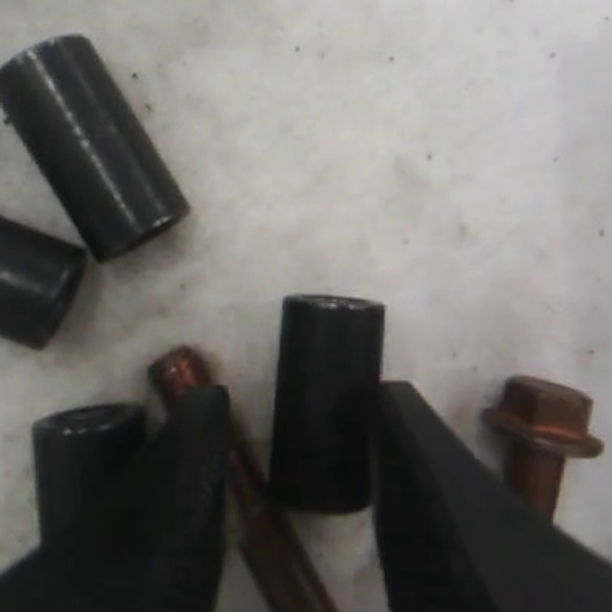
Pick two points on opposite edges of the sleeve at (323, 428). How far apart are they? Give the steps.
Real size ≈ 3.4 cm
Edge pixels: (317, 512), (335, 297)
Size in pixels = √((335 − 317)² + (512 − 297)²) = 216 px
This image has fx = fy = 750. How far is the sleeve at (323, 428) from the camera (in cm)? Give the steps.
Distance from the camera = focal length × real size / size in pixels = 750 × 3.4 / 216 = 11.8 cm
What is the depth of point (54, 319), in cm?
11.7
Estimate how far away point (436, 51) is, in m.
0.141
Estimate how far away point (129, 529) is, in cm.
7.6
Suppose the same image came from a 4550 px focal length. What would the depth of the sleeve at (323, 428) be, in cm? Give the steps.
Distance from the camera = focal length × real size / size in pixels = 4550 × 3.4 / 216 = 71.6 cm
